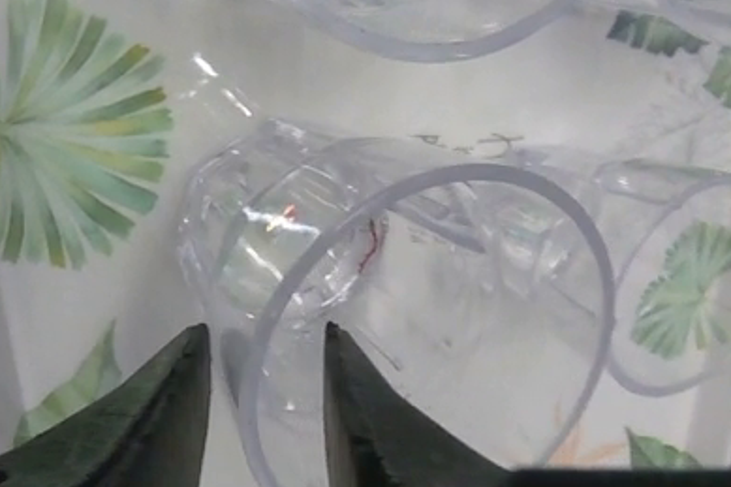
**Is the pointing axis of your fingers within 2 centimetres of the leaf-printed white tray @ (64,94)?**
Nope.

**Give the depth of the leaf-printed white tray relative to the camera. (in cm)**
Around 18.9 centimetres.

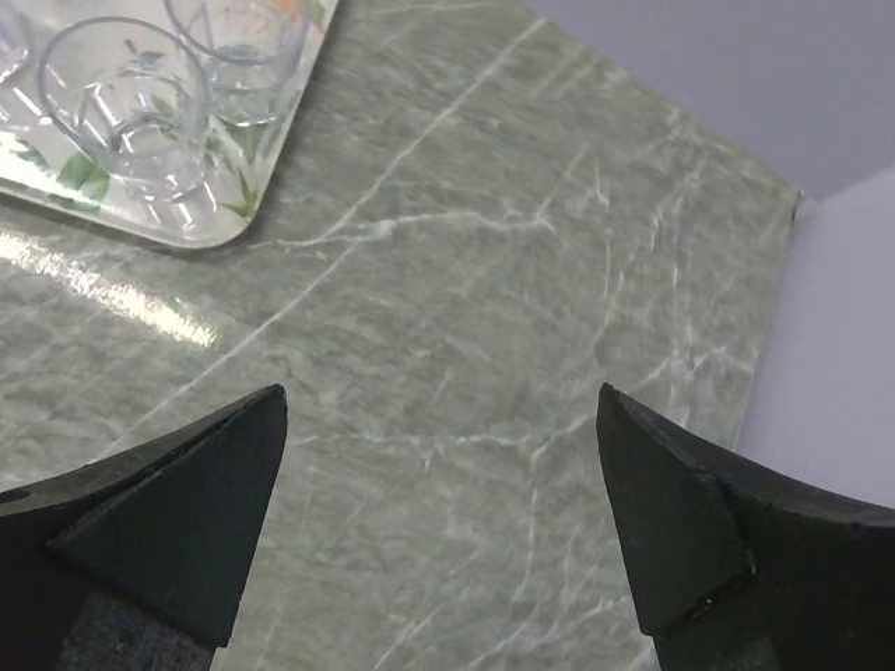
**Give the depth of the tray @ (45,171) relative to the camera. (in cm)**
Around 36.3 centimetres.

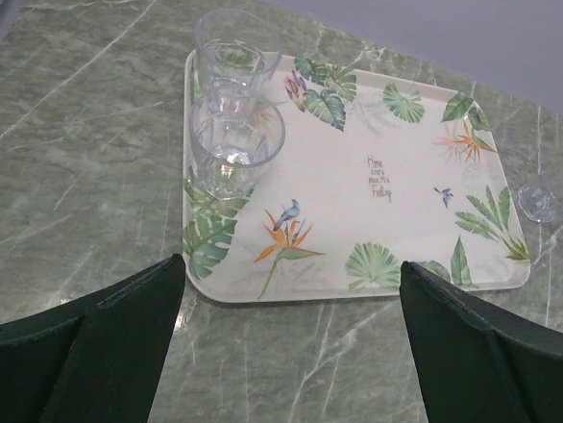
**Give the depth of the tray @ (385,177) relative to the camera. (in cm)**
Around 47.8 centimetres.

